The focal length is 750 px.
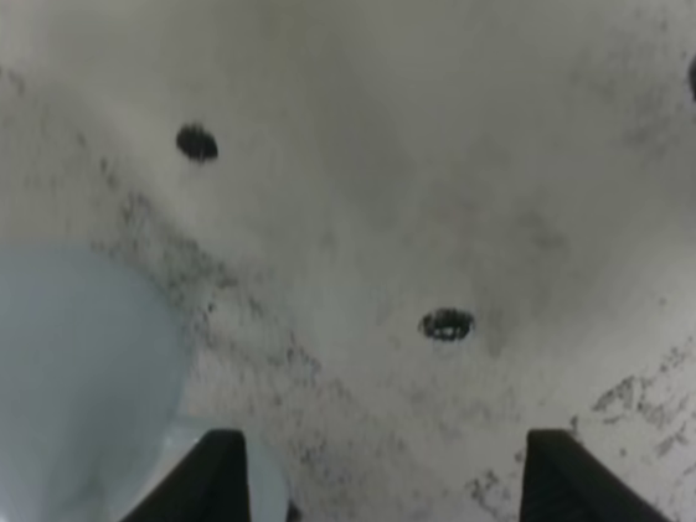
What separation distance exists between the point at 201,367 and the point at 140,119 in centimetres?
6.1

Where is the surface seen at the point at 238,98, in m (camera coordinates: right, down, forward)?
(-0.023, -0.034, 0.161)

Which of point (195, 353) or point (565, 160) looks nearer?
point (565, 160)

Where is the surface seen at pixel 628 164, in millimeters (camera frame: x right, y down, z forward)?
(52, -18, 139)

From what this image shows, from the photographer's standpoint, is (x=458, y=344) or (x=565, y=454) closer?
(x=565, y=454)

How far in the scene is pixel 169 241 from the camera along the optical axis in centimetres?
17.8

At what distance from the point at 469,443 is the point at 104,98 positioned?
0.11 metres

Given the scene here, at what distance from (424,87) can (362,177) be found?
23mm

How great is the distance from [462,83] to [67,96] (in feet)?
0.30

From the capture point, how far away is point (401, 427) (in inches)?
6.79

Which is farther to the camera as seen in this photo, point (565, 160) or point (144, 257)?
point (144, 257)

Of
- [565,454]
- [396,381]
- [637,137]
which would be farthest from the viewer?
[396,381]

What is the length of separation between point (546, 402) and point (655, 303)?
0.03 metres

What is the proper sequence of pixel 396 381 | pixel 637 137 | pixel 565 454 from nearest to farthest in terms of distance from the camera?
pixel 565 454
pixel 637 137
pixel 396 381

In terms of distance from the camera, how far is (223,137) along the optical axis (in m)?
0.17

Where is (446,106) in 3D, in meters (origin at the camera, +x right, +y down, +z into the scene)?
(0.019, -0.030, 0.147)

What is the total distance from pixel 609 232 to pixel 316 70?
0.07m

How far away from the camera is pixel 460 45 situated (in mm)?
143

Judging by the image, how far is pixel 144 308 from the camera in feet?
0.61

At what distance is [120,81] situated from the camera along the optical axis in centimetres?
17.0

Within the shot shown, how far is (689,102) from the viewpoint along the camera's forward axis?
0.435ft

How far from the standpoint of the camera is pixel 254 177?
6.52 inches

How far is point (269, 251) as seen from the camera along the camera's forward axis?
0.17 metres
